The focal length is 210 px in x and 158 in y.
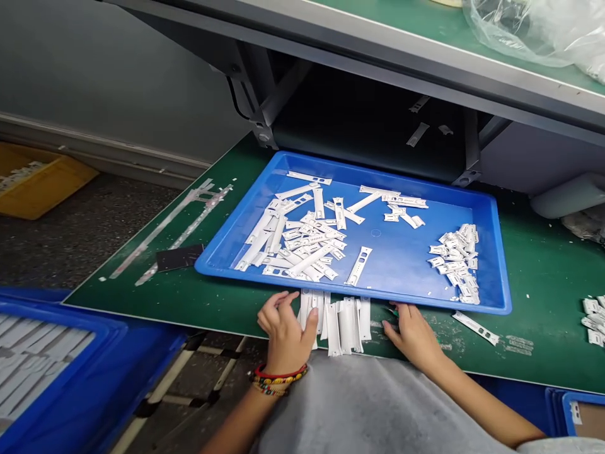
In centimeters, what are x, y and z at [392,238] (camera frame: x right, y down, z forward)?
(20.4, 3.7, 44.9)

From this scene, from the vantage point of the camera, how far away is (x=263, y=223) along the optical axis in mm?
507

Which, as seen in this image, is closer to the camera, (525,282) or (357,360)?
(357,360)

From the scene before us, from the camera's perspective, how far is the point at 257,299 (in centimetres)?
44.1

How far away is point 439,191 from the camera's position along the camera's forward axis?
494mm

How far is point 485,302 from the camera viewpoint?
345 mm

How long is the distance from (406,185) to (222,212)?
456 mm

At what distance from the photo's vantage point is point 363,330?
372 millimetres

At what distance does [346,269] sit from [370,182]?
0.297 metres

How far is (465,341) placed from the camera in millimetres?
335

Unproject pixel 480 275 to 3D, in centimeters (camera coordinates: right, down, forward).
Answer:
(40.1, 15.3, 37.5)

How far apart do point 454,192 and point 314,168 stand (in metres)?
0.405

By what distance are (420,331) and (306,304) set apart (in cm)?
20.9

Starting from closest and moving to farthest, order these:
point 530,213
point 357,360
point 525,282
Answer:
point 357,360 → point 525,282 → point 530,213

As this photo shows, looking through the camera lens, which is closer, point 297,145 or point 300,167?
point 297,145

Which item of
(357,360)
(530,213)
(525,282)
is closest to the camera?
(357,360)

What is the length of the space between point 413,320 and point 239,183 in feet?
1.808

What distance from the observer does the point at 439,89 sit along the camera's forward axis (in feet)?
0.651

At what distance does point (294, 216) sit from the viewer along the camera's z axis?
504 millimetres

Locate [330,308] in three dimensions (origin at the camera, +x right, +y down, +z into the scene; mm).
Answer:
(51, 203, 394)

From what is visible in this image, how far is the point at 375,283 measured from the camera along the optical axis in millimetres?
404

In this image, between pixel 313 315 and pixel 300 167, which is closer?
pixel 313 315

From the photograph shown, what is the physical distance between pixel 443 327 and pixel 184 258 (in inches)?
21.38
